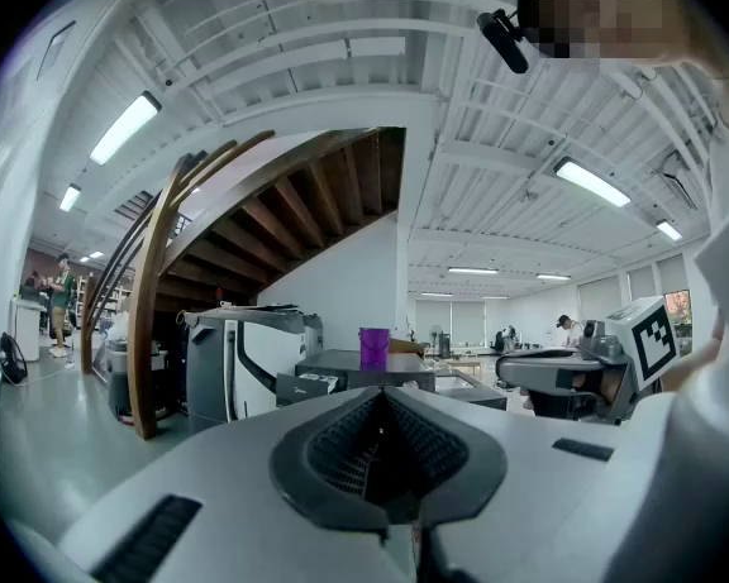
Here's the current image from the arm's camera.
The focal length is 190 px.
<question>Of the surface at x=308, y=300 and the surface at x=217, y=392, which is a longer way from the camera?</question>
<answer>The surface at x=308, y=300.</answer>
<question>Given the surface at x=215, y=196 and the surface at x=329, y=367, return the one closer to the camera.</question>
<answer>The surface at x=329, y=367.</answer>
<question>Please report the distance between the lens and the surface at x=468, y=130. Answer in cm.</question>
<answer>120cm.</answer>
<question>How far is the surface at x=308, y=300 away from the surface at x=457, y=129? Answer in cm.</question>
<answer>230cm.</answer>
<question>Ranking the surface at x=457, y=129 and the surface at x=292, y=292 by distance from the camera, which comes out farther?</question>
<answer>The surface at x=292, y=292.</answer>
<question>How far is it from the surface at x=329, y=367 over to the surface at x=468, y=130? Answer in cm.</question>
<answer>202cm.</answer>
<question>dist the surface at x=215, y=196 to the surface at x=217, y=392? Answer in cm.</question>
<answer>134cm.</answer>
